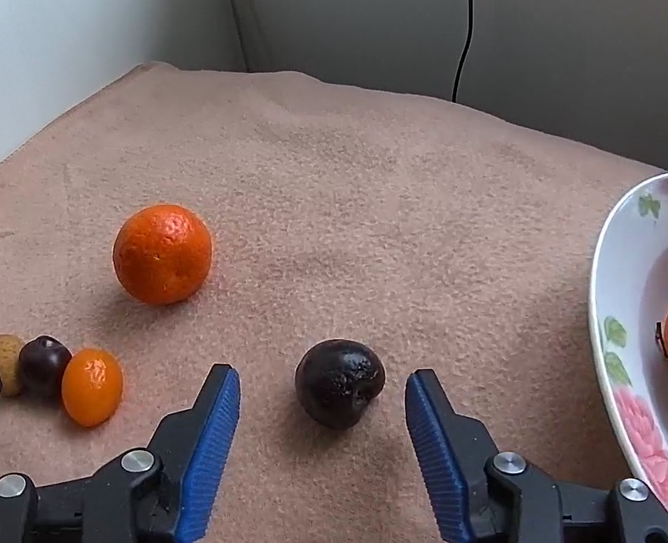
Report the depth value at point 511,374. -> 5.3 in.
the depth at the wrinkled dark plum seen at 341,384? -> 4.8 in.
Is it the case that the floral plate seen at 629,388 is closer to the camera than point 592,380? Answer yes or no. -> Yes.
For this image, determine the depth of point 76,51. -> 11.4 in.
i need the depth for point 579,312 -> 5.7 in.
